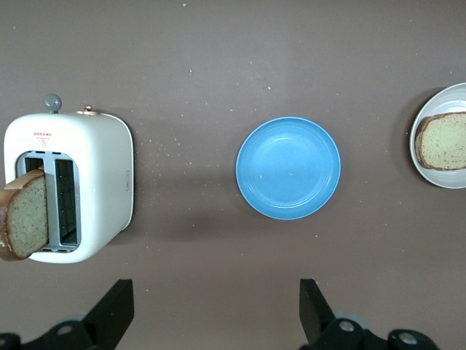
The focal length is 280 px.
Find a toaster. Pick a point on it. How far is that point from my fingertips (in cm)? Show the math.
Where the fingertips would meet: pixel (217, 284), depth ≈ 16.4 cm
Toaster: pixel (83, 147), depth ≈ 38.8 cm
Ahead = object depth − fingertip depth = 38.8 − 16.4 = 22.4 cm
Right of the fingertips ≈ -20.0 cm
Down from the fingertips ≈ -10.4 cm
Total distance = √(ahead² + right² + down²) = √(22.4² + (-20.0)² + (-10.4)²) = 31.8 cm
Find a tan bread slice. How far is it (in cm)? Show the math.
Pixel: (23, 200)
Edge pixels: (24, 175), (24, 258)
Apparent span = 258 − 175 = 83 px
True span ≈ 10.9 cm
Depth = focal length × true span / apparent span = 280 × 10.9 / 83 = 36.8 cm
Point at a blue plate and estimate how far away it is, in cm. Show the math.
Pixel: (288, 165)
Edge pixels: (236, 168), (340, 168)
Apparent span = 340 − 236 = 104 px
True span ≈ 20.0 cm
Depth = focal length × true span / apparent span = 280 × 20.0 / 104 = 53.8 cm
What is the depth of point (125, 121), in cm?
53.6
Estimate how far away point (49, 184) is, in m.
0.401
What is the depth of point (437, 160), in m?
0.548
